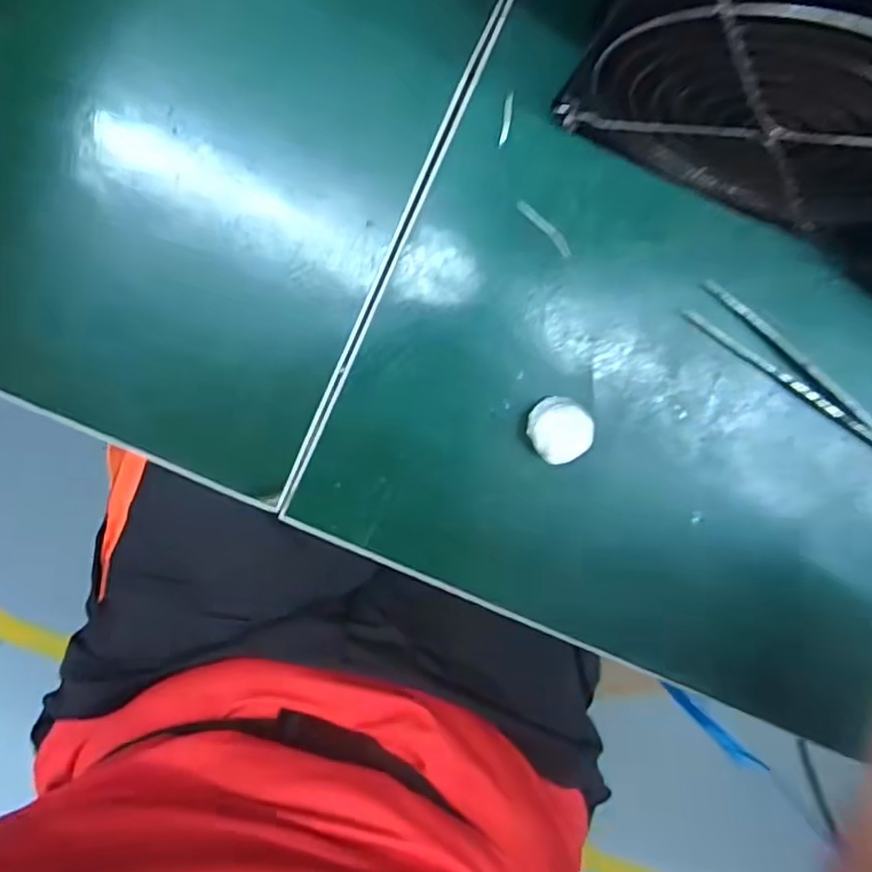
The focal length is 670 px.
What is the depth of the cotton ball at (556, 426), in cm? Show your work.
Endpoints: (525, 429), (595, 429)
Physical size ≈ 2.9 cm
Apparent size = 595 − 525 = 70 px
Distance from the camera = focal length × physical size / apparent size = 670 × 2.9 / 70 = 27.8 cm
